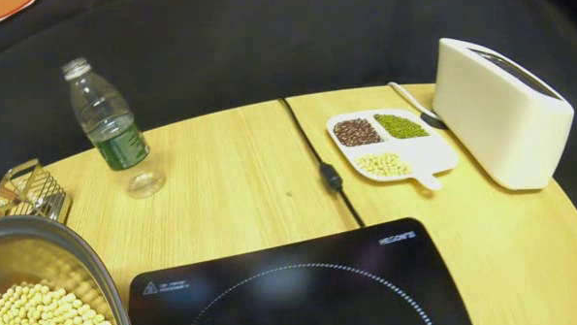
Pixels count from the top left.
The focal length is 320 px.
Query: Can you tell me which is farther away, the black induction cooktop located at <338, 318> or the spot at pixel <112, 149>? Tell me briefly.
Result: The spot at pixel <112, 149>.
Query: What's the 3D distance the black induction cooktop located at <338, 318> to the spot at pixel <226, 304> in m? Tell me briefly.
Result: Somewhere around 0.092 m.
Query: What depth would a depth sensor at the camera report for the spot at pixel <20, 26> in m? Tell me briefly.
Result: Depth: 0.357 m.
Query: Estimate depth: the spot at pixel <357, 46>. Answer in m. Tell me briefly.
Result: Its depth is about 0.580 m.
